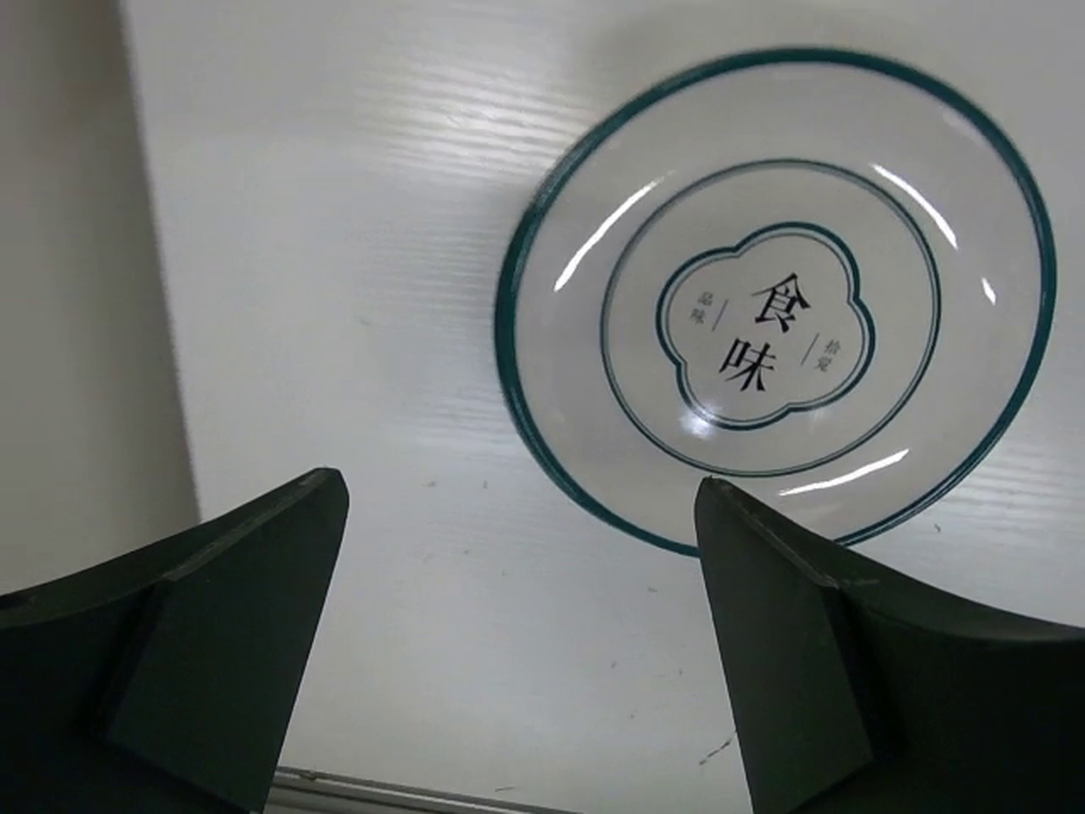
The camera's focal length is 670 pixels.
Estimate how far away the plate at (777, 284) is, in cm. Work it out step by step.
True span ≈ 19.2 cm
Edge pixels: (495, 317), (1055, 281)
Apparent span = √((1055 − 495)² + (317 − 281)²) = 561 px
Depth = focal length × true span ÷ apparent span = 670 × 19.2 ÷ 561 = 22.9 cm
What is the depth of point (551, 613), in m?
0.31
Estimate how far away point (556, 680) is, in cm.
33.0
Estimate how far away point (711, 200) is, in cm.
22.7
